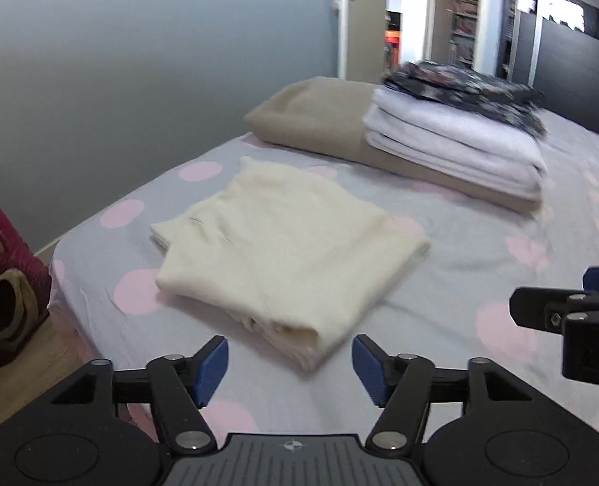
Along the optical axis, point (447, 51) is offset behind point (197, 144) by 80.3 inches.
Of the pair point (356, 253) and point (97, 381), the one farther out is point (356, 253).
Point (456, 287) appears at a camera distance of 12.5 inches.
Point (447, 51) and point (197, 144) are 147.0 inches apart.
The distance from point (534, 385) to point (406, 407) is 10.1 inches.
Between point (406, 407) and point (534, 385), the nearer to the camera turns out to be point (406, 407).
